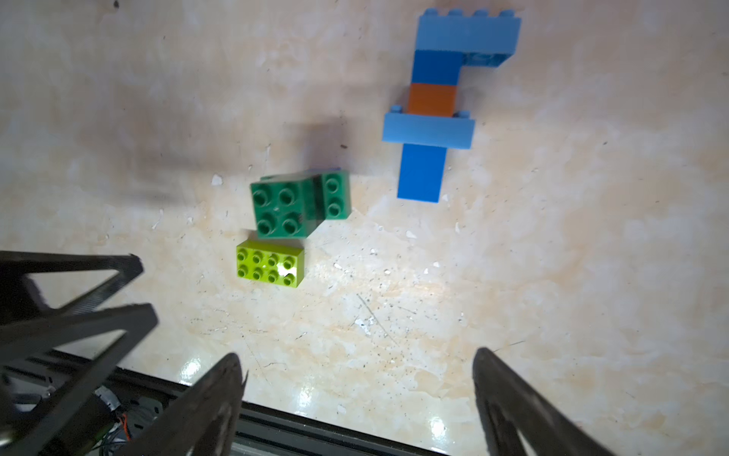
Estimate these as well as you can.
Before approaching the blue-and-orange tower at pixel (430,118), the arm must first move 51 mm right and 67 mm up.
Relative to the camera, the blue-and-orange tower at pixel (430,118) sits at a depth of 181 mm.
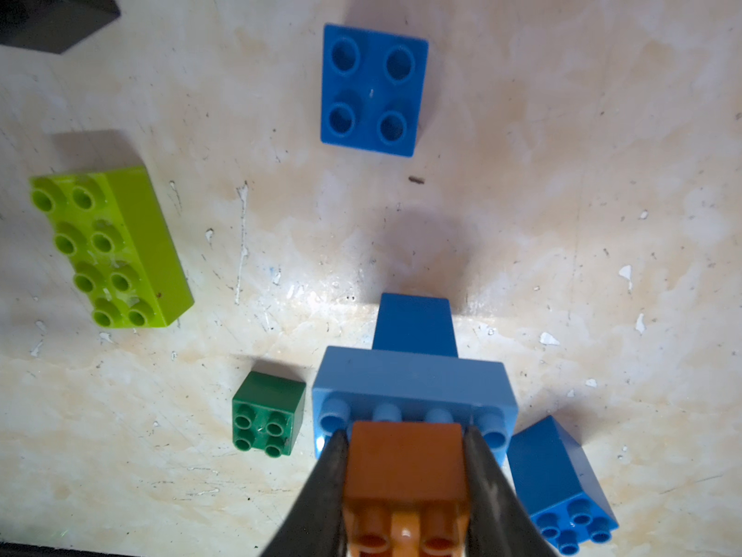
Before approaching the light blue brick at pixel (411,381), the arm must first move 2 mm right and 11 mm up.
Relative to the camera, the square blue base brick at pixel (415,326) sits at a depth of 131 mm.
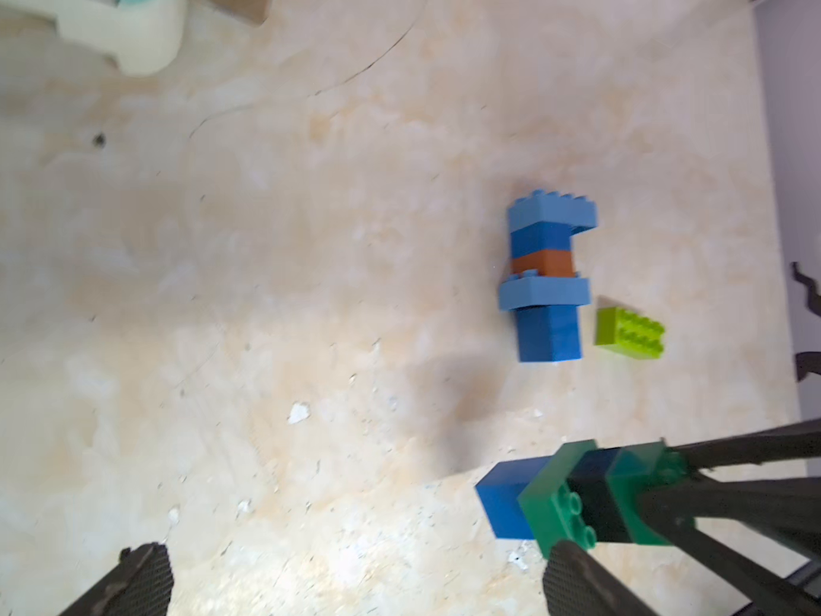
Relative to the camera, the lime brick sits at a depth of 339 mm.
